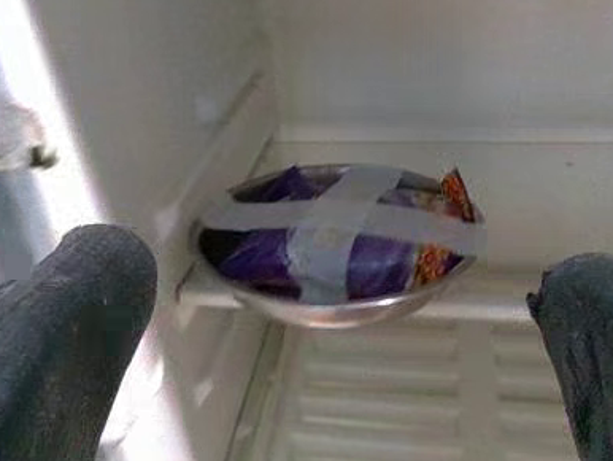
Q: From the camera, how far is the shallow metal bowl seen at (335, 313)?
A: Approximately 29 centimetres
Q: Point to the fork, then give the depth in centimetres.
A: I can't find the fork in this picture.
